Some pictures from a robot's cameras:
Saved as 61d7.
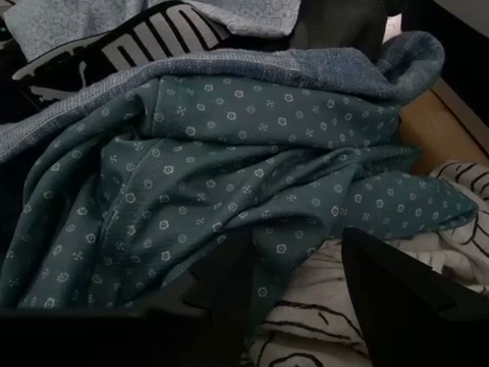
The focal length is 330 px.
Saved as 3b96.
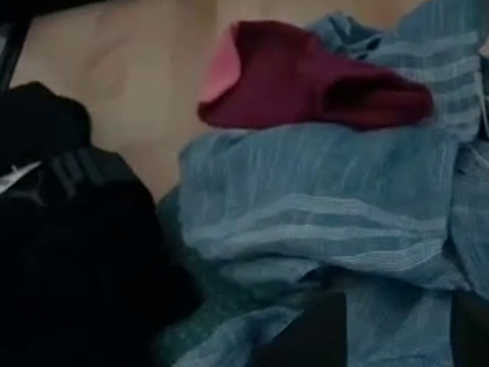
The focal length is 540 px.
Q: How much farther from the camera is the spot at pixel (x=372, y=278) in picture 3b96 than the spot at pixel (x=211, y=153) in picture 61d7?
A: 3.3 in
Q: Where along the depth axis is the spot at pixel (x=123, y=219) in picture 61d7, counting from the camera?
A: 4.1 in
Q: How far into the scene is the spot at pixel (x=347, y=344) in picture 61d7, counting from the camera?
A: 3.9 in
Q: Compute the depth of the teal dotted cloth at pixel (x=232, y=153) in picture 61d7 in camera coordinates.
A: 4.5 in
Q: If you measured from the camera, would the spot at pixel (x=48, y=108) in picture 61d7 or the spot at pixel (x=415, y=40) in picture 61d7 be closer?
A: the spot at pixel (x=48, y=108) in picture 61d7
